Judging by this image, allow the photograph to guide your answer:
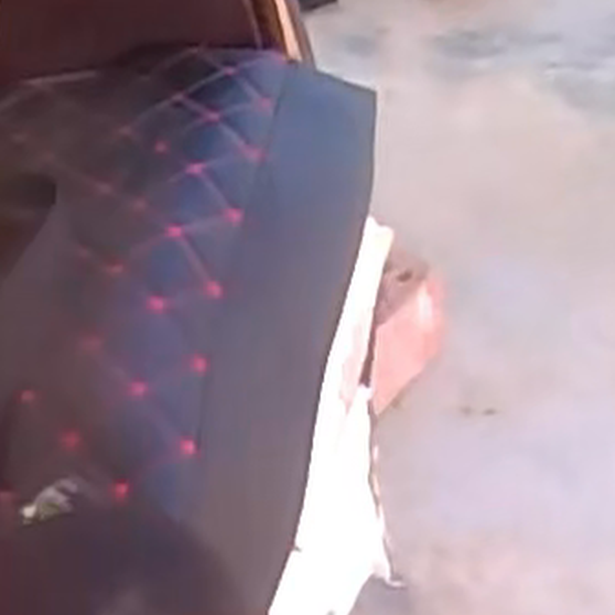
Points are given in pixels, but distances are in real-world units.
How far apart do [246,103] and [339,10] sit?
0.77 metres

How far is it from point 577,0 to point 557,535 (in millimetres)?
760

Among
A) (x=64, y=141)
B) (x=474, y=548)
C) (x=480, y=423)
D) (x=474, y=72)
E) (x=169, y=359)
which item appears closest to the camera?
(x=169, y=359)

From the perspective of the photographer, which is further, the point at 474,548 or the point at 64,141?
the point at 474,548

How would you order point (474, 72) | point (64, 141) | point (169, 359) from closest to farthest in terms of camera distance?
point (169, 359) < point (64, 141) < point (474, 72)

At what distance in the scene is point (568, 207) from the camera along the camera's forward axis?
1.27 meters

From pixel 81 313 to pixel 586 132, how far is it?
76.0 centimetres

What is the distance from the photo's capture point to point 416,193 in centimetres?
129.9

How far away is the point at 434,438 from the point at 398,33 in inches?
24.63

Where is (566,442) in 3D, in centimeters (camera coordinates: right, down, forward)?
(21.1, 10.9, 109.0)

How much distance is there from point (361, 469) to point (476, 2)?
2.891 ft

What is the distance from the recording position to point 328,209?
2.754 ft

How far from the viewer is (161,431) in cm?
69.6

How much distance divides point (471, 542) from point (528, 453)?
0.11 m

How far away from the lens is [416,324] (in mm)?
1103

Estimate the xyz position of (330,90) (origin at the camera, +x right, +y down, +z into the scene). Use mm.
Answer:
(16, -152, 933)

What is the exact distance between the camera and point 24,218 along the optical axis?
848mm

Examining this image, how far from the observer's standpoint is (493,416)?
1126mm

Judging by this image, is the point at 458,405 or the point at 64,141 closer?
the point at 64,141

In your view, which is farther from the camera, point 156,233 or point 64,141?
point 64,141

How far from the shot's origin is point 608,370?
1.13m

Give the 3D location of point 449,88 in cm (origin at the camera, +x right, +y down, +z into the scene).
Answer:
(15.8, -24.3, 147.2)

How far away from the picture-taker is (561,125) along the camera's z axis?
4.552 feet
